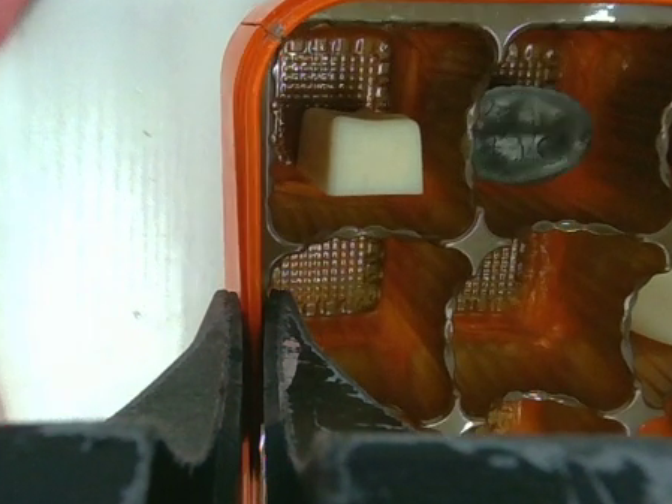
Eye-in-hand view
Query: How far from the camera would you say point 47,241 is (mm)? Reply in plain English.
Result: The camera is separated from point 47,241 by 195 mm.
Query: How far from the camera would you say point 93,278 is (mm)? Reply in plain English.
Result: The camera is separated from point 93,278 by 199 mm.
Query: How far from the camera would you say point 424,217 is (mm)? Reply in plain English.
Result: The camera is separated from point 424,217 by 157 mm.
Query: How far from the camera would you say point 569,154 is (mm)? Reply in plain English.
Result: The camera is separated from point 569,154 by 165 mm.
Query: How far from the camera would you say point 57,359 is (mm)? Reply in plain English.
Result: The camera is separated from point 57,359 by 202 mm.
